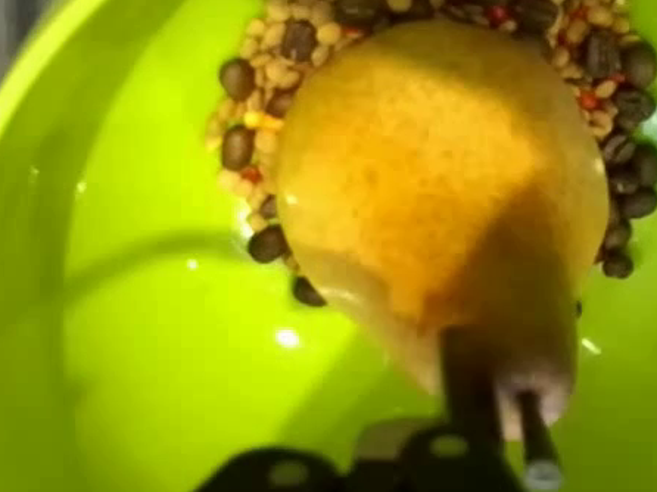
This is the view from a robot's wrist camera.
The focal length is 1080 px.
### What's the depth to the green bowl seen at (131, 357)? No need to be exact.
~25 centimeters

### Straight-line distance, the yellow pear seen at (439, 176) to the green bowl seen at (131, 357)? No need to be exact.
~10 centimeters

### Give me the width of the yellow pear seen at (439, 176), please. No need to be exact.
~6 centimeters

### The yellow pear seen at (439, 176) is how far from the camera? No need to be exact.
~19 centimeters

